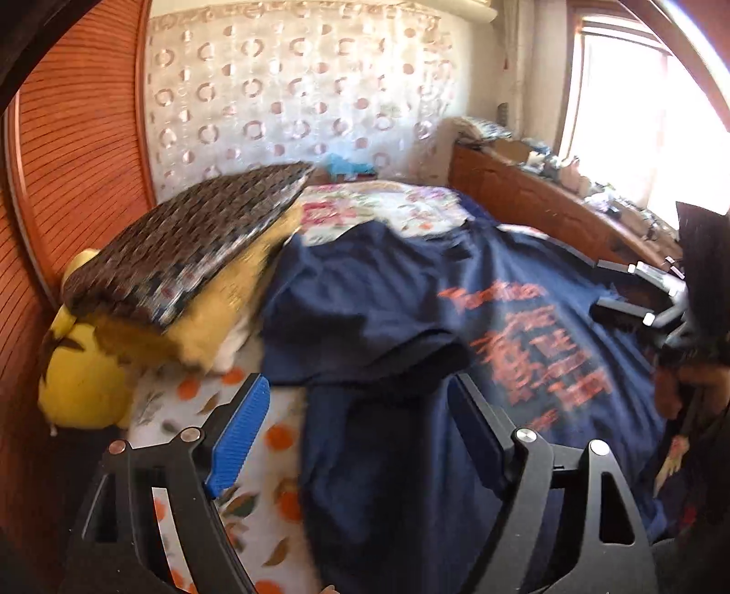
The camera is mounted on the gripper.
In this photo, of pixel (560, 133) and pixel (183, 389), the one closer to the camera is pixel (183, 389).
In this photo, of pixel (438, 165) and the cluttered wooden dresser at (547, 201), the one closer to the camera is the cluttered wooden dresser at (547, 201).
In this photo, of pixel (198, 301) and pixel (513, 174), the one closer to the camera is pixel (198, 301).
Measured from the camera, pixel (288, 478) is 15 centimetres away.
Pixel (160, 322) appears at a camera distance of 13 centimetres.
